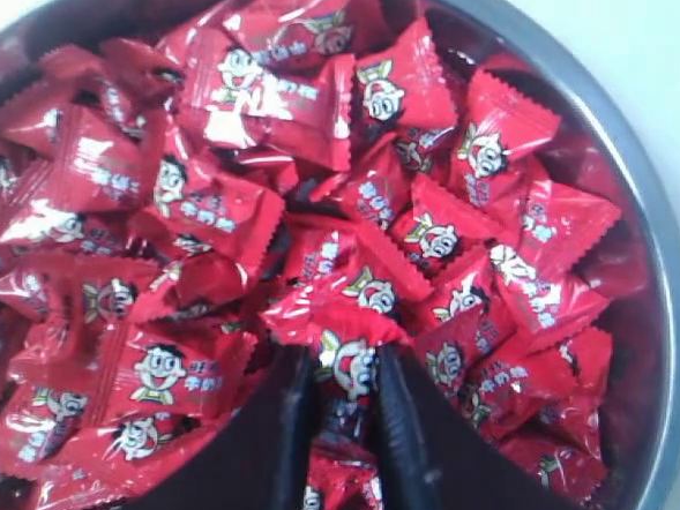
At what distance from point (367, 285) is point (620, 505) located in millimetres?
97

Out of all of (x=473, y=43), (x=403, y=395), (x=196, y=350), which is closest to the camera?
(x=403, y=395)

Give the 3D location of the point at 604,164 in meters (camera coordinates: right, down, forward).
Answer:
(0.067, -0.023, 0.144)

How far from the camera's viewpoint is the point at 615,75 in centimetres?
17.1

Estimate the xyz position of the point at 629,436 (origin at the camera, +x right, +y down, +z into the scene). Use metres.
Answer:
(0.084, 0.053, 0.167)

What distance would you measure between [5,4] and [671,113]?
0.668ft

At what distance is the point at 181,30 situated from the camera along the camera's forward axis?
0.15m

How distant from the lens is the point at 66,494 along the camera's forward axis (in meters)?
0.18

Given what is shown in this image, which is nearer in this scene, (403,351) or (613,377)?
(403,351)

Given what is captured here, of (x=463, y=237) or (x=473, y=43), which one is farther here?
(x=463, y=237)

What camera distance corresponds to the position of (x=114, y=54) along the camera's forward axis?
0.484ft

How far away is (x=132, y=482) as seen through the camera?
0.17 meters

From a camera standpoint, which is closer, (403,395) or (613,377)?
(403,395)

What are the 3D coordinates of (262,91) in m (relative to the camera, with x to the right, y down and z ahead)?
(-0.019, -0.041, 0.142)

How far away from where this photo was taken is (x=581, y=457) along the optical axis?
174 millimetres

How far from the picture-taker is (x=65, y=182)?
0.16m

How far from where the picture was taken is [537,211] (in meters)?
0.16

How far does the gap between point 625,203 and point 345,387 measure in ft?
0.30

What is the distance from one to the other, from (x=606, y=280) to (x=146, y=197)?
0.14m

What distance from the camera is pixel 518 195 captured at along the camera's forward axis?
155 mm

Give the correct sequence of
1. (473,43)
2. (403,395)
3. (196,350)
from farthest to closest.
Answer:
(196,350)
(473,43)
(403,395)

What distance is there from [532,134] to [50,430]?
155mm

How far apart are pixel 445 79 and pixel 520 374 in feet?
0.29
